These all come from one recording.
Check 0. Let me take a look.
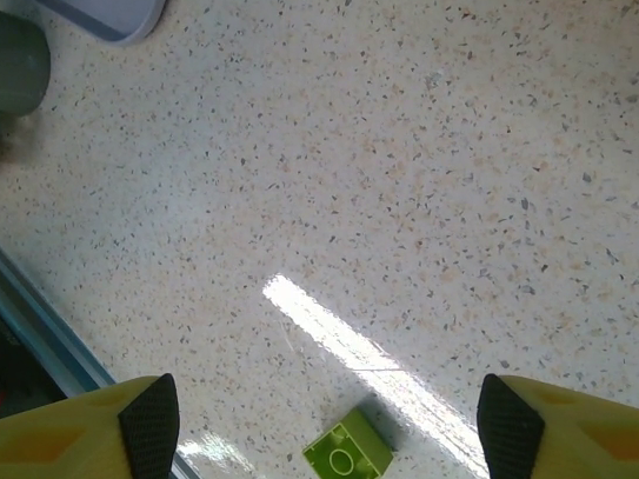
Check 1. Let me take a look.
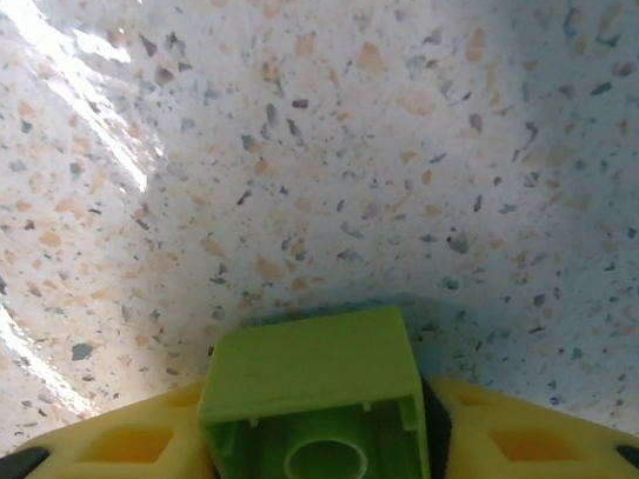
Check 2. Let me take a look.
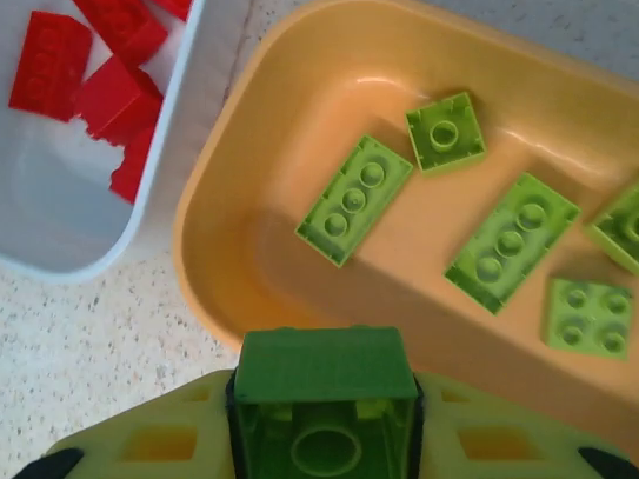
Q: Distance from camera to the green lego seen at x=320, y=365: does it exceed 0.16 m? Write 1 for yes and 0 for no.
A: 0
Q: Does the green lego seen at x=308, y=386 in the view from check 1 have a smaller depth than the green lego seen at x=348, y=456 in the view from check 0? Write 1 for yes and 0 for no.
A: 1
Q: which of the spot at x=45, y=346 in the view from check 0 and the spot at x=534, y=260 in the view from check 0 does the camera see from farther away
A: The spot at x=45, y=346 in the view from check 0
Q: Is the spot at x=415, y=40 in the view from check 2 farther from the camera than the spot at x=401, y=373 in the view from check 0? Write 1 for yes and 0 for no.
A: 0
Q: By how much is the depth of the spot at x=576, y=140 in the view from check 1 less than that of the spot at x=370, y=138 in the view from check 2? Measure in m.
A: 0.16 m
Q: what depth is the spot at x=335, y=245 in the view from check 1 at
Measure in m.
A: 0.08 m
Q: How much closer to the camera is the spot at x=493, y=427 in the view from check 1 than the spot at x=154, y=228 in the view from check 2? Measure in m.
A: 0.17 m
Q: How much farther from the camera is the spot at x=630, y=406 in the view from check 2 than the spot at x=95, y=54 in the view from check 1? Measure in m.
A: 0.15 m
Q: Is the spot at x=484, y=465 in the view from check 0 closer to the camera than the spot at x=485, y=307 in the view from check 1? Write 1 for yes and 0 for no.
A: 0
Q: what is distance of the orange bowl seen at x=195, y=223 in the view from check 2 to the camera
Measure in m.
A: 0.22 m
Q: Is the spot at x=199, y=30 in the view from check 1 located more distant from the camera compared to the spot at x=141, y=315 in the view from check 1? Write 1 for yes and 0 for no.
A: 0
